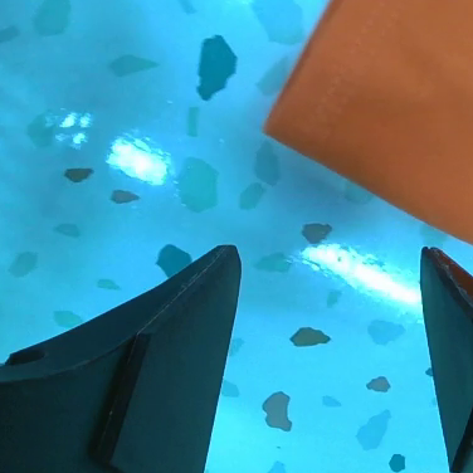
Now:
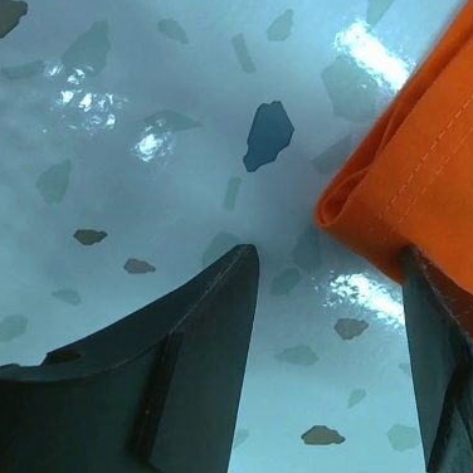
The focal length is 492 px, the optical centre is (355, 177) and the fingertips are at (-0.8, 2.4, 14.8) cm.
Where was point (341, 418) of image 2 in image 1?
[323, 318]
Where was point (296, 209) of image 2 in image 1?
[249, 128]
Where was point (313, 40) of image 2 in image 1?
out of view
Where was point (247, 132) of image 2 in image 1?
[197, 66]
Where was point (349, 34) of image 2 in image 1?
out of view
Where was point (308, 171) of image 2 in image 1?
[255, 93]
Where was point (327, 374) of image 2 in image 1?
[303, 277]
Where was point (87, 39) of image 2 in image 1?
[50, 3]
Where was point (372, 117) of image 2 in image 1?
[302, 39]
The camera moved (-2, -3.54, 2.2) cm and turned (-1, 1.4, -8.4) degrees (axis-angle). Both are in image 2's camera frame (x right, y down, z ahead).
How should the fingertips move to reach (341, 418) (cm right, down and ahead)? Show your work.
Match in image 1: (323, 318)
Lens distortion: small
Corrected for the turn = (323, 318) rotated by (1, -1.4, 8.4) degrees = (292, 302)
Disparity in y = 302 - 418 = -116 px
Pixels from centre = 302 - 177 = 125 px
Depth = (focal length * move down - pixels from centre * move ahead) / disparity = (492 * (-3.54) - 125 * 2.2) / (-116) = (-1741.68 - 275) / (-116) = -2016.68 / (-116) = 17.4 cm
Right of the camera = (x - centre x) * depth / focal length = (341 - 355) * 17.4 / 492 = -0.5 cm
Down from the camera = (y - centre y) * depth / focal length = (418 - 177) * 17.4 / 492 = 8.5 cm
Offset = (right, down, depth) - fingertips = (-0.5, 8.5, 17.4) - (-0.8, 2.4, 14.8) = (0.3, 6.1, 2.6) cm
Would the fingertips close on that exact spot? no
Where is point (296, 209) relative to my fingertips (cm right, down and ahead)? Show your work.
Match in image 1: (249, 128)
Lens distortion: small
Corrected for the turn = (249, 128) rotated by (1, -1.4, 8.4) degrees = (245, 103)
Disparity in y = 103 - 209 = -106 px
Pixels from centre = 103 - 177 = -74 px
Depth = (focal length * move down - pixels from centre * move ahead) / disparity = (492 * (-3.54) - (-74) * 2.2) / (-106) = (-1741.68 - (-162.8)) / (-106) = -1578.88 / (-106) = 14.9 cm
Right of the camera = (x - centre x) * depth / focal length = (296 - 355) * 14.9 / 492 = -1.8 cm
Down from the camera = (y - centre y) * depth / focal length = (209 - 177) * 14.9 / 492 = 1.0 cm
Offset = (right, down, depth) - fingertips = (-1.8, 1.0, 14.9) - (-0.8, 2.4, 14.8) = (-1.0, -1.4, 0.1) cm
Would the fingertips close on that exact spot? maybe
